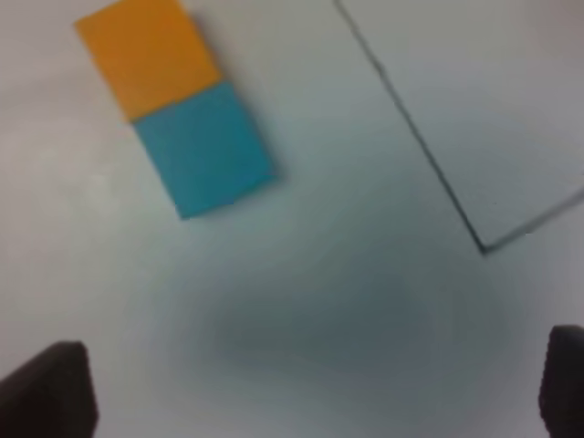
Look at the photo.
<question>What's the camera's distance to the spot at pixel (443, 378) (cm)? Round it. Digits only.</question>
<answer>23</answer>
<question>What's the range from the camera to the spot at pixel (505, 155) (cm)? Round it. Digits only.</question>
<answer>24</answer>
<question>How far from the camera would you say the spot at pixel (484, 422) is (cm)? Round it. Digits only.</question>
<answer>23</answer>
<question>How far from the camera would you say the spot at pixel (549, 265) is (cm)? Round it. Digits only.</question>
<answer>24</answer>
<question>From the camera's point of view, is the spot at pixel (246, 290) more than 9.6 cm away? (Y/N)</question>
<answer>Y</answer>
